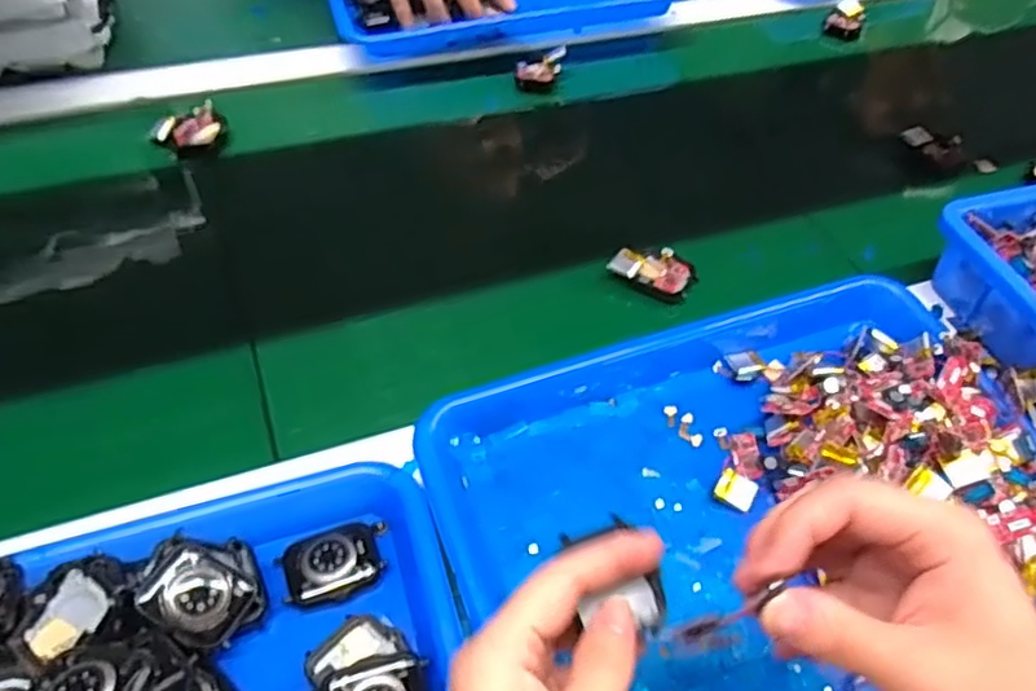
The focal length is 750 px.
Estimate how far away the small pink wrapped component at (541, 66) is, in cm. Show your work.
Opposite edges: (514, 75), (567, 53)
Real size ≈ 5.2 cm
Size in the image = √((567 − 514)² + (75 − 53)²) = 57 px
Depth = focal length × real size / size in the image = 750 × 5.2 / 57 = 68.4 cm
